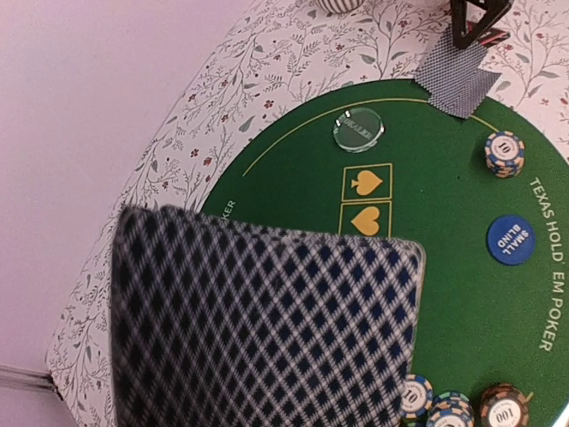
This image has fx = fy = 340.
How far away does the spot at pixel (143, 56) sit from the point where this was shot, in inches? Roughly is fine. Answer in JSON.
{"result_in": 21}
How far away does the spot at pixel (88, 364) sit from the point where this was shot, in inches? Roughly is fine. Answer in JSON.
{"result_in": 18}
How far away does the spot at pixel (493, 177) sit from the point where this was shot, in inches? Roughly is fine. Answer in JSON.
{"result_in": 12}
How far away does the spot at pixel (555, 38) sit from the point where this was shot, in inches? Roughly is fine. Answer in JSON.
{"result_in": 12}
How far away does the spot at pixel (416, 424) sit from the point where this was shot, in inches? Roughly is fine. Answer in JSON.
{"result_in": 10}
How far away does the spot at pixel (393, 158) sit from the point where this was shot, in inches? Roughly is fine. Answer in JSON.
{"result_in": 14}
